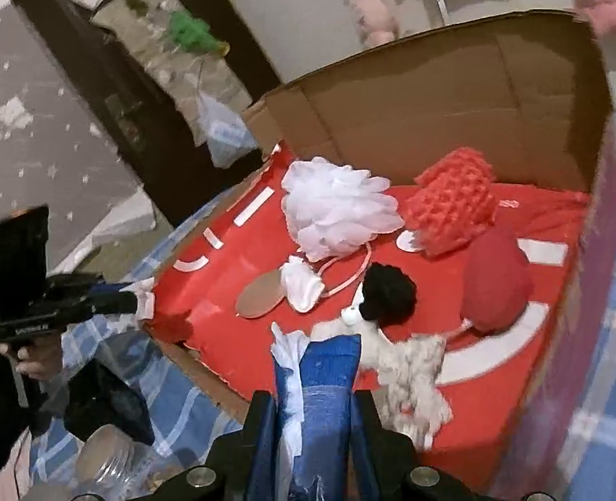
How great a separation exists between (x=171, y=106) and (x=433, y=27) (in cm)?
102.0

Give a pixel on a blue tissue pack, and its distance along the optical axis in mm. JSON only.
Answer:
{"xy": [325, 406], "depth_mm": 109}

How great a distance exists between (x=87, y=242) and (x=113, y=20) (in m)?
0.899

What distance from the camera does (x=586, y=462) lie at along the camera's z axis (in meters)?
0.114

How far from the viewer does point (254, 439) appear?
0.285 feet

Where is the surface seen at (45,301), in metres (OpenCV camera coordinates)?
(-0.235, 0.037, 0.286)

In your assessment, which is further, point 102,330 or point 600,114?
point 102,330

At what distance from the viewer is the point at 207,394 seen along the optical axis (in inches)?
8.39

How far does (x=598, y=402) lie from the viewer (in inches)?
5.20

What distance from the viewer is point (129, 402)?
287mm

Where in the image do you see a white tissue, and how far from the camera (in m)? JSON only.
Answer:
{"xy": [291, 399], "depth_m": 0.111}

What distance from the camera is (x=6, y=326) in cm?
25.2

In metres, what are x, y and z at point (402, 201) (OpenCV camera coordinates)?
(0.090, -0.048, 0.361)

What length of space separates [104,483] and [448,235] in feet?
0.858

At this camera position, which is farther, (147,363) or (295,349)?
(147,363)

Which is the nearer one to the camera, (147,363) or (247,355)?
(247,355)

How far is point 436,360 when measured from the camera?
18.0cm

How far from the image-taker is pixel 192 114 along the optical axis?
1447 mm

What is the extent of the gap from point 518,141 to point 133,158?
1.398 meters
